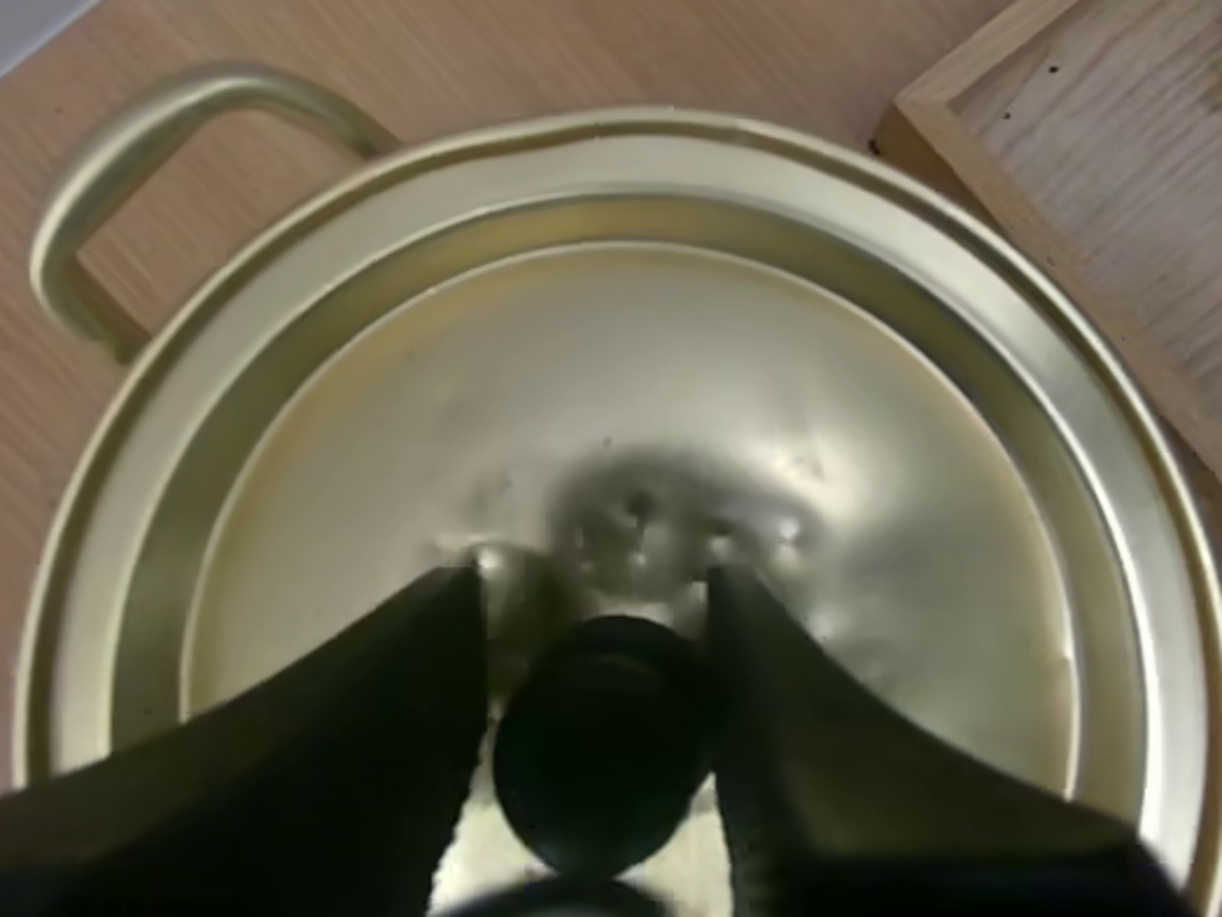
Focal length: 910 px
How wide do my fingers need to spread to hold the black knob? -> About 0.024 m.
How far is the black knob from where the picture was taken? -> Estimated at 0.107 m.
